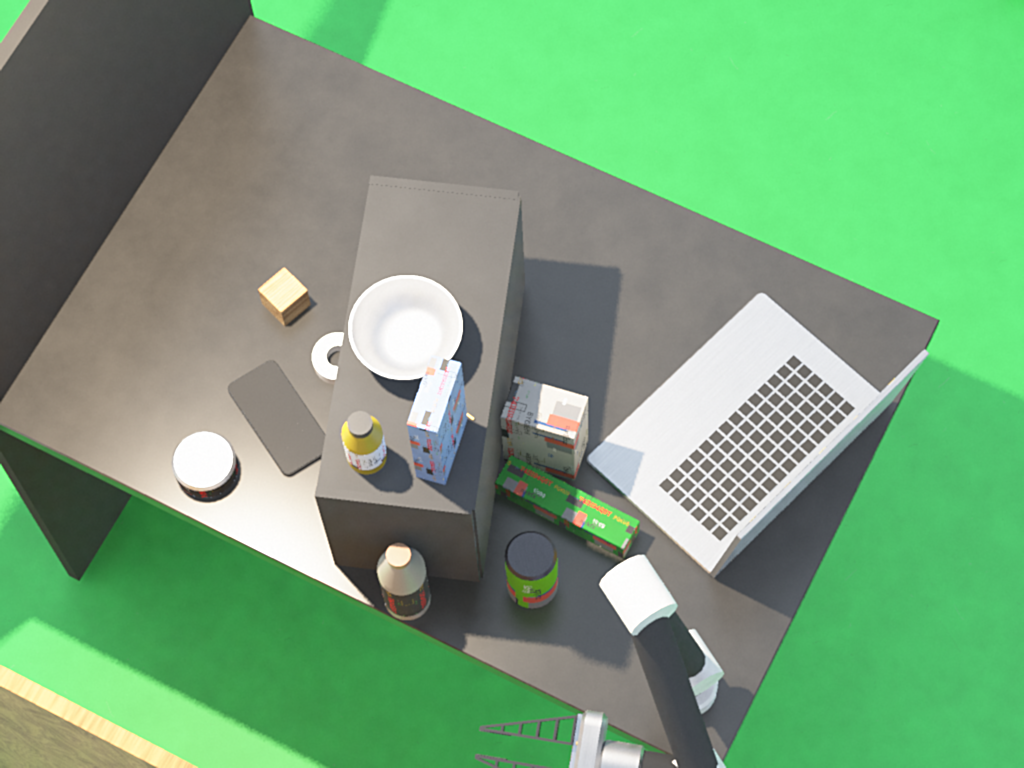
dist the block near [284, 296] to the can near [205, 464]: 0.26 m
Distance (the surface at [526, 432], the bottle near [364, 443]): 0.30 m
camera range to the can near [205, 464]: 3.17 m
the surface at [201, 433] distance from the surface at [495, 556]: 0.42 m
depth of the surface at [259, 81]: 3.43 m
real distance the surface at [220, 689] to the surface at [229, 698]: 0.02 m
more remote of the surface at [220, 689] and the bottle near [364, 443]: the surface at [220, 689]
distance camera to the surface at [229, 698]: 3.77 m
